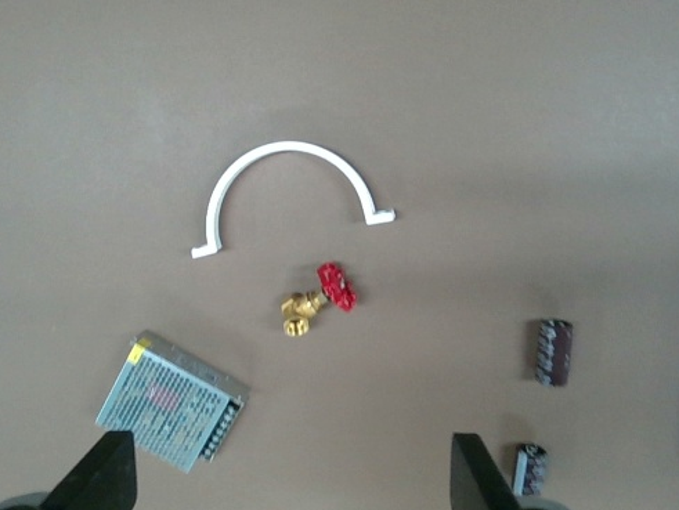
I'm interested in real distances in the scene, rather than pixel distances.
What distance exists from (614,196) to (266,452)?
44.3 cm

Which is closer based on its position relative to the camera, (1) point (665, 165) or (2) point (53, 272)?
(1) point (665, 165)

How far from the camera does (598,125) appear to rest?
1.671 feet

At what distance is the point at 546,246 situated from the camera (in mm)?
531

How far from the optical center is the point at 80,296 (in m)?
0.554

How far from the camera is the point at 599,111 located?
50.7 centimetres

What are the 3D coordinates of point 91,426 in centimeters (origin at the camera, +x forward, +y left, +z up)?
(58.1, 27.4, -19.0)

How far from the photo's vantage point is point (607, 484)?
57.3 centimetres

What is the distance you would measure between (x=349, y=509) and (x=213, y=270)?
30.3 centimetres

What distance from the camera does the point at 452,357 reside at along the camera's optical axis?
553 mm

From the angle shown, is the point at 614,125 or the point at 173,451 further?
the point at 173,451

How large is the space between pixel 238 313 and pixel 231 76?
0.234m

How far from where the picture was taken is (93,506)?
0.403ft

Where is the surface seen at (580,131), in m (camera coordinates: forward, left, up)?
(0.511, -0.227, 0.116)

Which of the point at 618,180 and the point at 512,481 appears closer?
the point at 618,180

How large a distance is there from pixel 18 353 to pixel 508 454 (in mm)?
538

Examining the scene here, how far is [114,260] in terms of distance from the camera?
546 mm

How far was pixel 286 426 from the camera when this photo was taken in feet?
1.880

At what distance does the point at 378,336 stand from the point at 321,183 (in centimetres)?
16.6

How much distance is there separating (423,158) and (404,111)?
1.90 inches

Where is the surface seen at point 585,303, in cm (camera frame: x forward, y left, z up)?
(53.9, -24.6, -4.8)
